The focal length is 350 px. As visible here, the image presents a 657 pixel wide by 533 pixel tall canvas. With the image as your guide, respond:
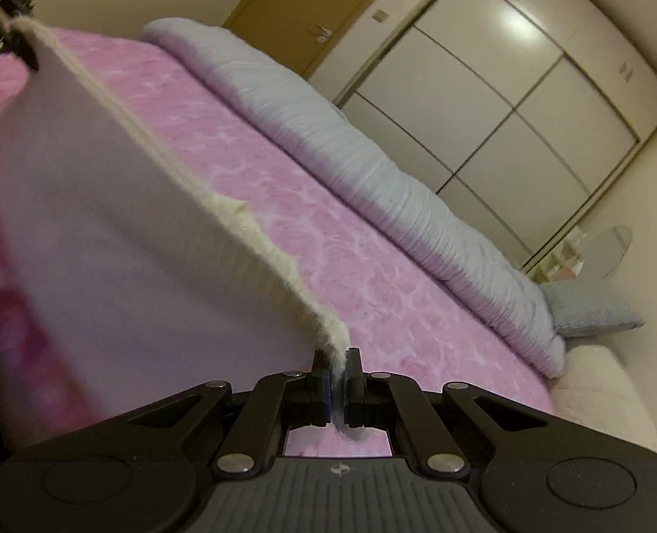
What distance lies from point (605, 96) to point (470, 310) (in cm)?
175.3

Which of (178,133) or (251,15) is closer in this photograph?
(178,133)

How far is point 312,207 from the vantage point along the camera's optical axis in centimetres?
88.7

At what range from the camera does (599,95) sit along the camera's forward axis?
1512mm

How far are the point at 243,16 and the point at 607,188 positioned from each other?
2645 millimetres

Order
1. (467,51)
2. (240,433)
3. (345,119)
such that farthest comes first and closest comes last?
(467,51)
(345,119)
(240,433)

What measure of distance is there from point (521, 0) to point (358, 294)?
209.0cm

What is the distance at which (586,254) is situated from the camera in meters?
1.565

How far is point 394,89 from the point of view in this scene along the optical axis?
1.912 m

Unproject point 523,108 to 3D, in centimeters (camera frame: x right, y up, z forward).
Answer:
(114.7, 96.0, 173.0)

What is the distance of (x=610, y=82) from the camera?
1.415 metres

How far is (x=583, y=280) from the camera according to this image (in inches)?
47.38

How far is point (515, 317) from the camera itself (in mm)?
998

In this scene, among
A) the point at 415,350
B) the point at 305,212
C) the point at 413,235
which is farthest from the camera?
the point at 413,235

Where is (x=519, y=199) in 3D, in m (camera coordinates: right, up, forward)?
(1.166, 0.422, 1.932)

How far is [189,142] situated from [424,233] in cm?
69.0

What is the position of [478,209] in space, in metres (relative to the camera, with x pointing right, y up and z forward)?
(0.921, 0.358, 2.037)

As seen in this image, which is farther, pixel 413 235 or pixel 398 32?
pixel 398 32

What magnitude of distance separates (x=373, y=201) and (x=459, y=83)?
4.428ft

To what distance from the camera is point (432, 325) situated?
0.823 metres

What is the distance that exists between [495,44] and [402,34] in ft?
1.847

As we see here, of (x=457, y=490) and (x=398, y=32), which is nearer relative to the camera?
(x=457, y=490)

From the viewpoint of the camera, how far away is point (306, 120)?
3.540 feet
